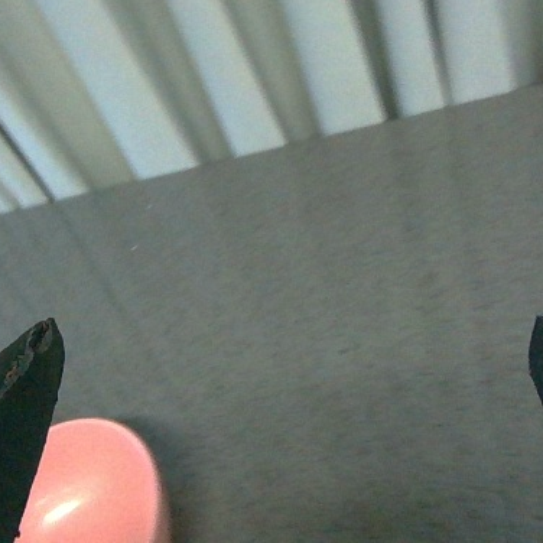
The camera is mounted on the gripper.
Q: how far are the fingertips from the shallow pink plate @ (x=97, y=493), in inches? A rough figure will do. approx. 12 in
